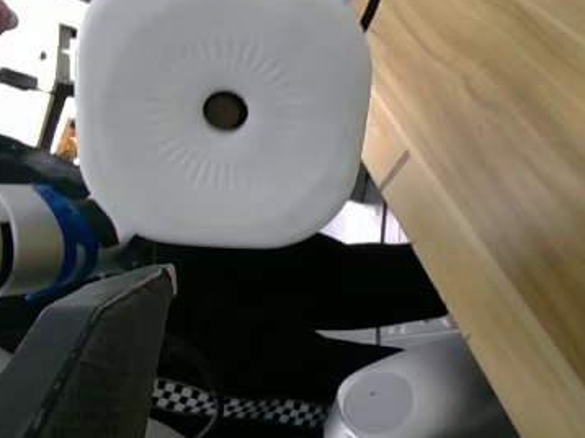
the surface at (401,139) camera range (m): 0.537
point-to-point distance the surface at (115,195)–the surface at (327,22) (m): 0.050
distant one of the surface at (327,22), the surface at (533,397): surface at (533,397)
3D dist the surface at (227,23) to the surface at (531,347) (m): 0.310
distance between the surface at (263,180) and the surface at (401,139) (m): 0.431
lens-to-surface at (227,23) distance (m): 0.108
